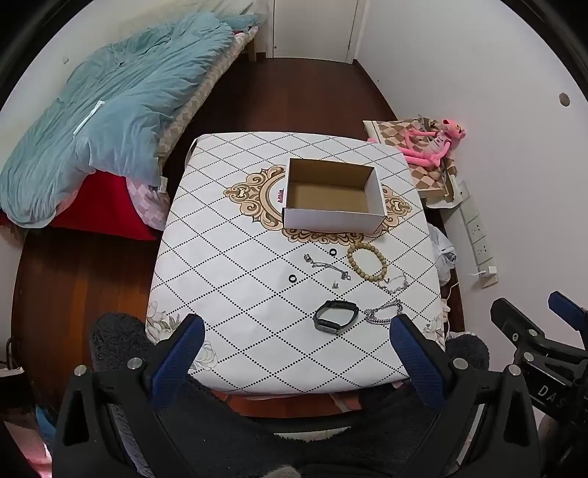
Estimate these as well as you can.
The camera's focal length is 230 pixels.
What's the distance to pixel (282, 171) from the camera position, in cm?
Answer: Around 48.5 centimetres.
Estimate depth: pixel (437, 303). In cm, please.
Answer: Pixel (437, 303) sits about 38.0 centimetres away.
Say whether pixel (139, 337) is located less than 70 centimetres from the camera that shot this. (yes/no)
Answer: yes
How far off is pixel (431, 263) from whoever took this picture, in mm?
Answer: Pixel (431, 263) sits about 414 millimetres away.
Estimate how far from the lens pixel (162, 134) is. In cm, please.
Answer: Roughly 50.7 centimetres.
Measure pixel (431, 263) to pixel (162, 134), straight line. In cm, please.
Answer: 76.8 centimetres
